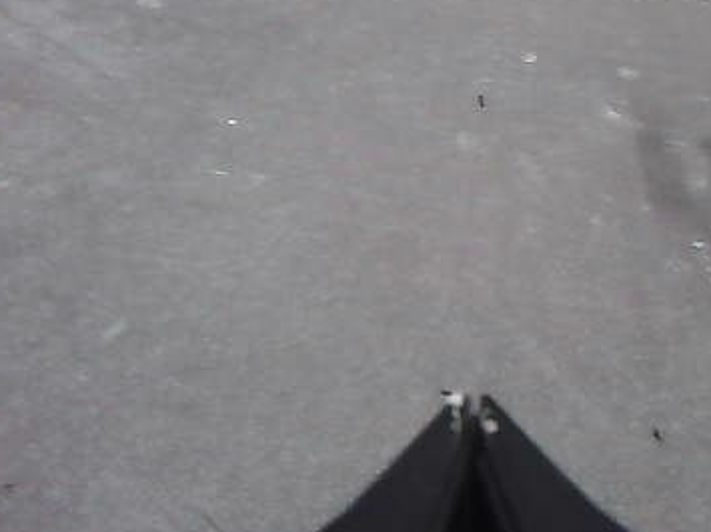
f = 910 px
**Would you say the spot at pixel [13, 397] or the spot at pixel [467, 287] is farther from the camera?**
The spot at pixel [467, 287]

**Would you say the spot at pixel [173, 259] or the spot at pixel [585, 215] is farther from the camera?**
The spot at pixel [585, 215]

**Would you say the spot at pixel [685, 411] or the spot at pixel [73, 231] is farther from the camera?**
The spot at pixel [73, 231]

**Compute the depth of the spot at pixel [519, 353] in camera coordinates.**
Approx. 33.6 centimetres

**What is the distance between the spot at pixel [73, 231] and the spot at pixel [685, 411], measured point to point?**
Approx. 24.5 centimetres

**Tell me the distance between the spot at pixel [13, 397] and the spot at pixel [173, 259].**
Approx. 8.6 centimetres

